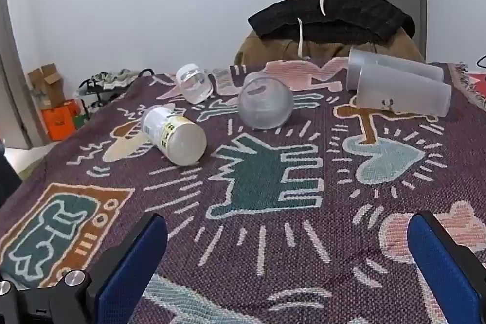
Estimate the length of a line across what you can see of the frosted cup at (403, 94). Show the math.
Real size ≈ 6.6 cm
Edge pixels: (401, 113), (407, 72)
Size in pixels = √((407 - 401)² + (113 - 72)²) = 41 px
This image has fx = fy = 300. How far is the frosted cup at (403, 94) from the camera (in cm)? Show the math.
Distance = focal length · real size / size in pixels = 300 · 6.6 / 41 = 48.3 cm
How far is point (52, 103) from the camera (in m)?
2.048
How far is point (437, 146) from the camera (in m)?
0.378
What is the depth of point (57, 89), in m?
2.065
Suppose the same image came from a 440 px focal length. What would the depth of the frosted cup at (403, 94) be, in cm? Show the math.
Distance = focal length · real size / size in pixels = 440 · 6.6 / 41 = 70.8 cm
